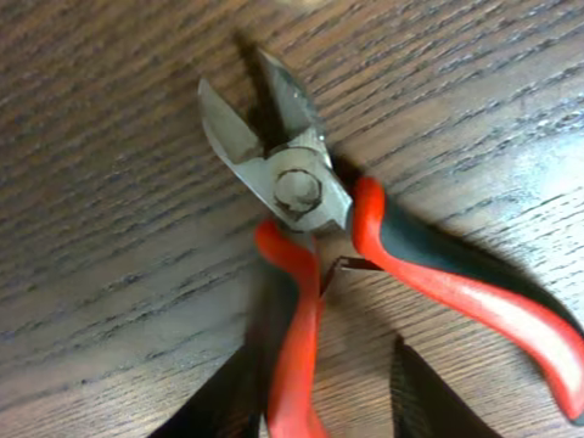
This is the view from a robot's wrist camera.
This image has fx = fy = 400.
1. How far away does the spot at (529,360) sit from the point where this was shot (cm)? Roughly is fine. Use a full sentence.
The camera is separated from the spot at (529,360) by 9 cm.
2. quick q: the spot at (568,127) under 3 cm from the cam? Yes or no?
no
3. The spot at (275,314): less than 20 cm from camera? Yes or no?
yes
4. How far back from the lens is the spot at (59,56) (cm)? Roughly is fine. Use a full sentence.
The distance from the camera to the spot at (59,56) is 7 cm.
